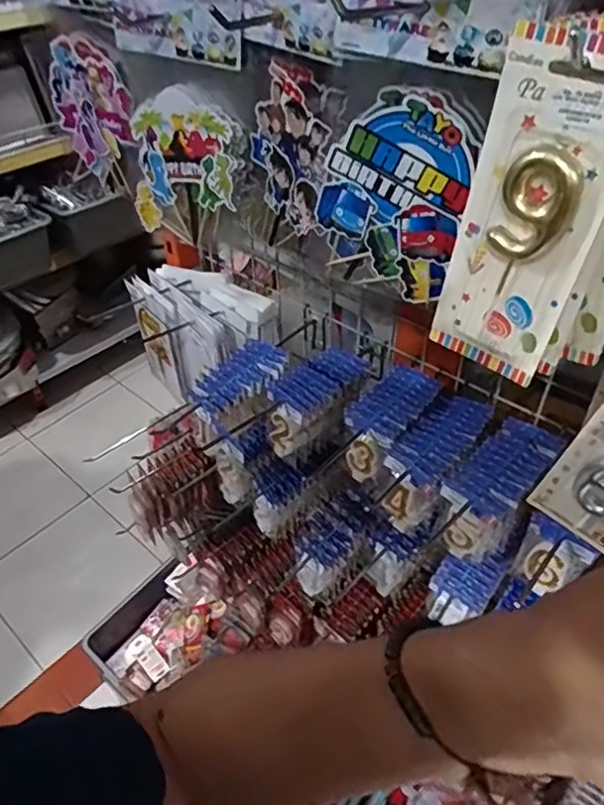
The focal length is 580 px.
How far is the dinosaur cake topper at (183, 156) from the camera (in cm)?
53.3
